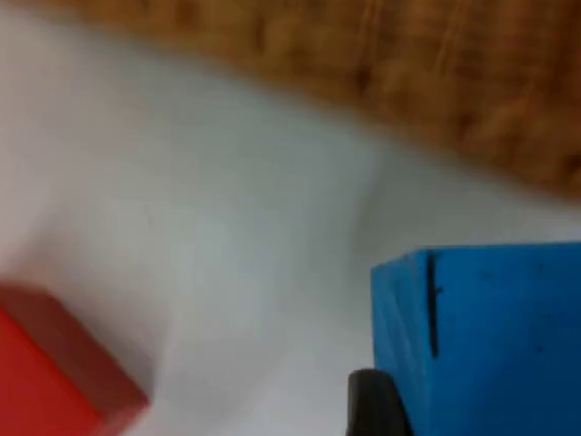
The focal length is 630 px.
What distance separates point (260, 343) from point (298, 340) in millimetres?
12

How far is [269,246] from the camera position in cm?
19.4

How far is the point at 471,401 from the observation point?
78 mm

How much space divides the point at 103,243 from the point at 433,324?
0.138m

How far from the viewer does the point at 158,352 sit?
0.622 ft

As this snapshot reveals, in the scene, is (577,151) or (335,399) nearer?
(577,151)

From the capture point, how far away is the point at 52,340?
155mm

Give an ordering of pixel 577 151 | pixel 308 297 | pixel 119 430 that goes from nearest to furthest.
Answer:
1. pixel 577 151
2. pixel 119 430
3. pixel 308 297

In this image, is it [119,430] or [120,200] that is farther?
[120,200]

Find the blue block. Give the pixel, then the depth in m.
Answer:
(504,353), 0.078 m

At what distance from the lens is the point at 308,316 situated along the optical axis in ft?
0.627

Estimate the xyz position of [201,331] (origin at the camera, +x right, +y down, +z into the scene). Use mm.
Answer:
(-27, 35, 190)

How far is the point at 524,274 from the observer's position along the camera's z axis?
0.259 ft

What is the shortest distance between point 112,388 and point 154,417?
1.10 inches

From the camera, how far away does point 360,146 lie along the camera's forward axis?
198 mm

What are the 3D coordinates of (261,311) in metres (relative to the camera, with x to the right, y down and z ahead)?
(-0.009, 0.028, 0.191)

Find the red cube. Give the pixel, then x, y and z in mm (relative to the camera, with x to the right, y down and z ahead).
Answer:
(27,379), at (-59, 37, 142)

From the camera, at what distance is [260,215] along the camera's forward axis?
0.195 m

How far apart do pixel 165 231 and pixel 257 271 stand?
0.031 meters
